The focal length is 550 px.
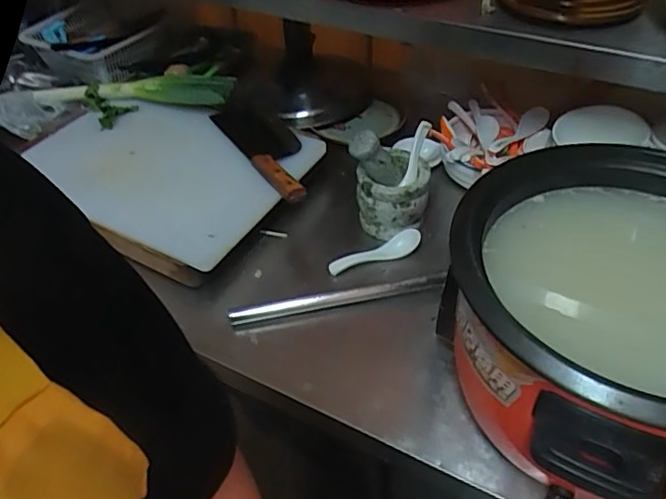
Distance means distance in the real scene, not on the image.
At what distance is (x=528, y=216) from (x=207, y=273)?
421 millimetres

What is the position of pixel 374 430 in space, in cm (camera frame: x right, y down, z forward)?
(4.8, 20.6, 62.6)

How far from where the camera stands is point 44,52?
4.037ft

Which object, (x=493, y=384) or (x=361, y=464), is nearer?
(x=493, y=384)

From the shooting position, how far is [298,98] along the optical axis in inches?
41.56

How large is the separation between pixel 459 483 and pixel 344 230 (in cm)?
40.3

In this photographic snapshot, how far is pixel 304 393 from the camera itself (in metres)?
0.664

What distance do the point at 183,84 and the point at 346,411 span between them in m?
0.694

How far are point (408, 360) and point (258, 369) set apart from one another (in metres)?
0.190

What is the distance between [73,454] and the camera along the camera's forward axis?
245mm

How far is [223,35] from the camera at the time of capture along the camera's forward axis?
1.343 m

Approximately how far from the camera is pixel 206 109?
1003 millimetres

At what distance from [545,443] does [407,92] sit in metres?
0.834

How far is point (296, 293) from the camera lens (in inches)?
30.02

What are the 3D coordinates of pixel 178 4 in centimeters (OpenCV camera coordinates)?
(-38.4, -61.0, 136.8)

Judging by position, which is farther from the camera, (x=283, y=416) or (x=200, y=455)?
(x=283, y=416)

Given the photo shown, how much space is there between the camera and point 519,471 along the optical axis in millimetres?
578

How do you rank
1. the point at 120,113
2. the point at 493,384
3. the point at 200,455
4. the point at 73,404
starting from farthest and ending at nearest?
the point at 120,113, the point at 493,384, the point at 200,455, the point at 73,404

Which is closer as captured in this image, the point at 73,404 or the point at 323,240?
the point at 73,404

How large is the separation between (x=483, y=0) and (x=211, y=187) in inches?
18.86

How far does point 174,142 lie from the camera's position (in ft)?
3.149

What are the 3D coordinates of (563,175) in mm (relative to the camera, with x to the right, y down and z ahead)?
(249, -80, 595)

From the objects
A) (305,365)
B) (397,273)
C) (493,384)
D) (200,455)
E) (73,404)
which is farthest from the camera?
(397,273)
